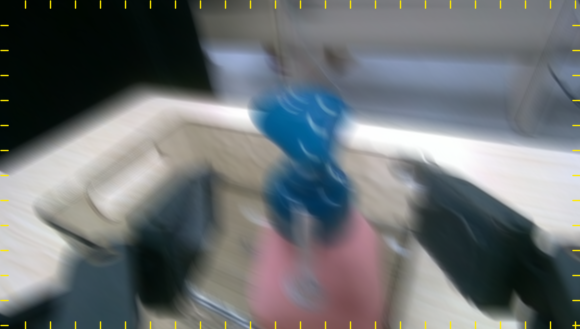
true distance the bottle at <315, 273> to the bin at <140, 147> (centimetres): 23.4
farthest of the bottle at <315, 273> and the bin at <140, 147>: bin
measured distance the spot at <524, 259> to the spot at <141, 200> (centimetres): 31.1
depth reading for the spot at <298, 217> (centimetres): 11.3
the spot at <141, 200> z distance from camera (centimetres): 30.1
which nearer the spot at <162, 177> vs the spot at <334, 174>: spot at <334, 174>
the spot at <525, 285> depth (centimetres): 6.5
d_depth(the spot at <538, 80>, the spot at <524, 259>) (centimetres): 112.7
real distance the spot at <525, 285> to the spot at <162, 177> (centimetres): 31.5
